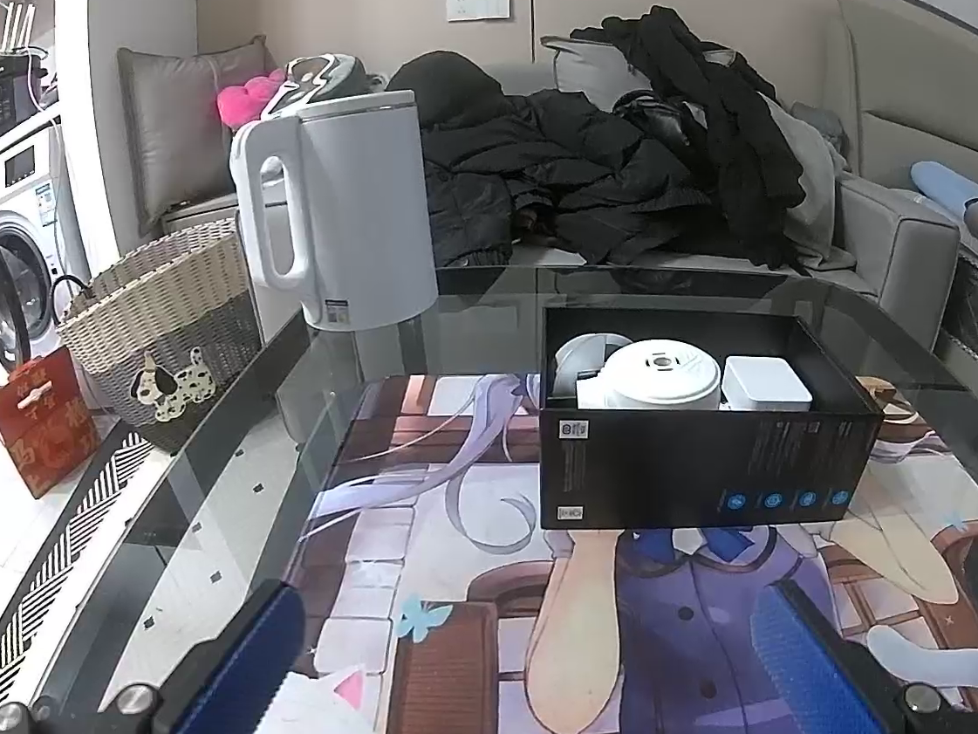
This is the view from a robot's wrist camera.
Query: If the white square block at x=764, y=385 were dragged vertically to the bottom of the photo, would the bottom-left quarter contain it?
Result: no
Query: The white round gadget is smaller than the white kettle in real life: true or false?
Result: true
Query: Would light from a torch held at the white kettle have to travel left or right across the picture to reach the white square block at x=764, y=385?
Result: right
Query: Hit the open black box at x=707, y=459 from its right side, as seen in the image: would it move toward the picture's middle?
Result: yes
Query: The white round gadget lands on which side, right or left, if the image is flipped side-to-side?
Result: left
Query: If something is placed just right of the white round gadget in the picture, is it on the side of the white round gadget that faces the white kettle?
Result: no
